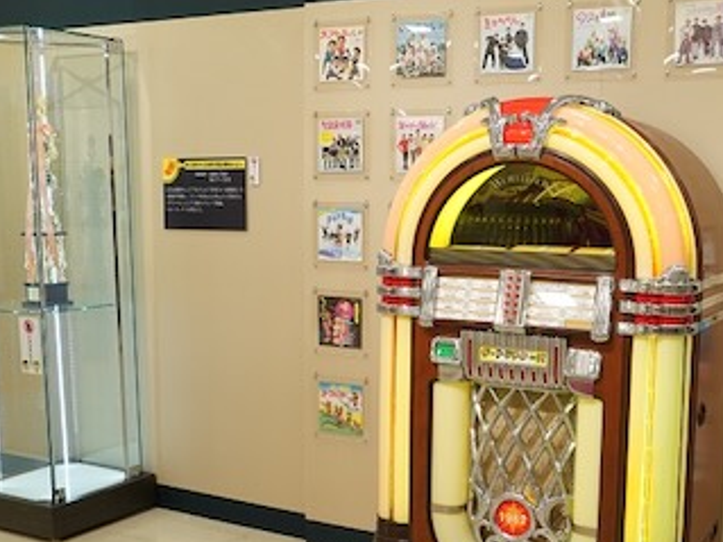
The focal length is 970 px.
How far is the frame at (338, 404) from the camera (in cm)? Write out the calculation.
Endpoints: (340, 380), (340, 435)
True size ≈ 19.7 cm
Size in pixels = 435 − 380 = 55 px
Depth = focal length × true size / size in pixels = 970 × 19.7 / 55 = 347.4 cm
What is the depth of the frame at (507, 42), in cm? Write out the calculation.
Endpoints: (507, 11), (507, 74)
True size ≈ 19.6 cm
Size in pixels = 74 − 11 = 63 px
Depth = focal length × true size / size in pixels = 970 × 19.6 / 63 = 301.8 cm
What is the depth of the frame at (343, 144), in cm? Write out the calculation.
Endpoints: (339, 115), (339, 175)
True size ≈ 20.7 cm
Size in pixels = 175 − 115 = 60 px
Depth = focal length × true size / size in pixels = 970 × 20.7 / 60 = 334.6 cm
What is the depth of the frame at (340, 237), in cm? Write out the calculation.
Endpoints: (340, 204), (340, 262)
True size ≈ 20.1 cm
Size in pixels = 262 − 204 = 58 px
Depth = focal length × true size / size in pixels = 970 × 20.1 / 58 = 336.2 cm
